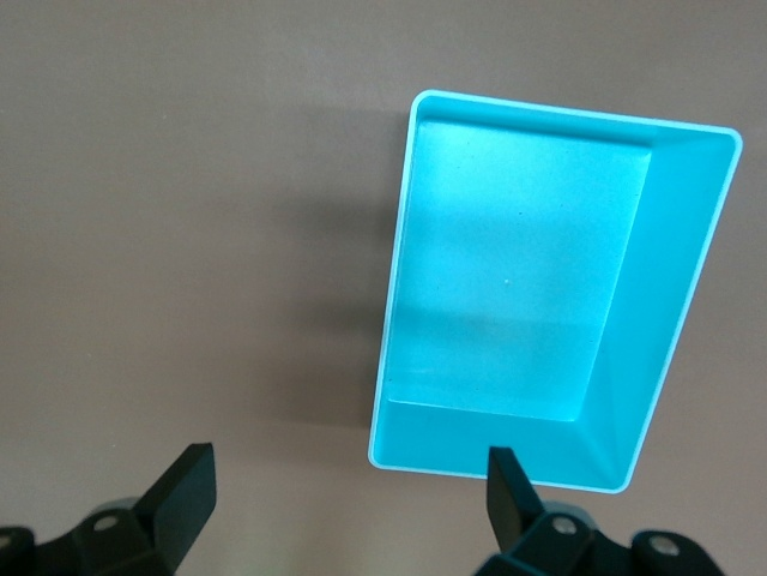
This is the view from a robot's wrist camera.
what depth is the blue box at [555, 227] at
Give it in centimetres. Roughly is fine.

Depth: 45 cm.

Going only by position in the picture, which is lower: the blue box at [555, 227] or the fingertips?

The fingertips are lower in the picture.

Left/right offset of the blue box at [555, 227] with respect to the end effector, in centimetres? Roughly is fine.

18 cm right or so.

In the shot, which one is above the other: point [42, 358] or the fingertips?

Point [42, 358] appears above the fingertips in the shot.

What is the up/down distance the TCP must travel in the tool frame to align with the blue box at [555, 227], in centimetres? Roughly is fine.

Estimate: 9 cm up.

